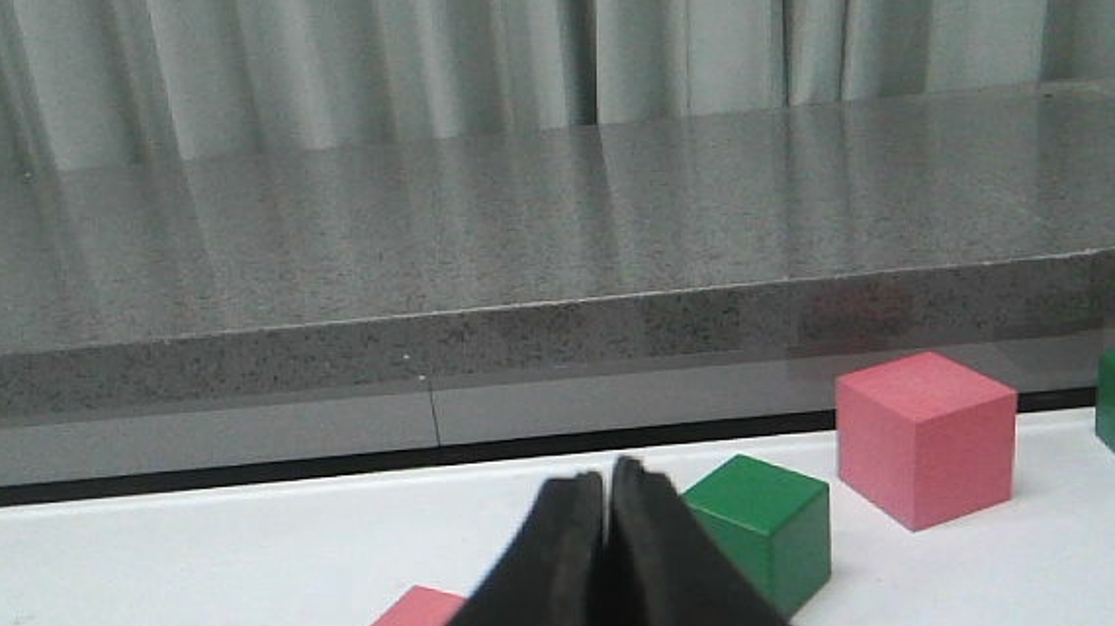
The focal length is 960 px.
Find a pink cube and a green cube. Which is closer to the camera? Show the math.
Pink cube: pixel (926, 425), depth ≈ 44.4 cm
Green cube: pixel (765, 513), depth ≈ 39.8 cm
Compare the depths: 39.8 < 44.4
Closer: green cube
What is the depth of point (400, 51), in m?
1.087
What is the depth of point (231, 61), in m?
1.098
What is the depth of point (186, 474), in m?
0.573
